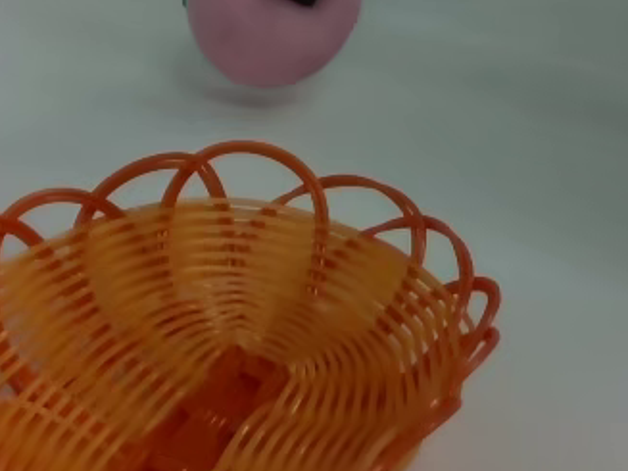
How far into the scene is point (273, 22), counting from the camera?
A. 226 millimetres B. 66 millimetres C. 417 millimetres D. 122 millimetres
C. 417 millimetres

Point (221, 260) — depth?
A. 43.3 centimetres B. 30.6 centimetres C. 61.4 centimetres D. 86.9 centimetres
B. 30.6 centimetres

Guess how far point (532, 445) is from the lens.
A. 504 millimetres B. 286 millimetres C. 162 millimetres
B. 286 millimetres

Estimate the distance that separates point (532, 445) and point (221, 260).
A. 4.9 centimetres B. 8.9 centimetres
B. 8.9 centimetres

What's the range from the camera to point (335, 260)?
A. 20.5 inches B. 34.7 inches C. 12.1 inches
C. 12.1 inches

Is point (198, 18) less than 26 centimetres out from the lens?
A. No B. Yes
A. No

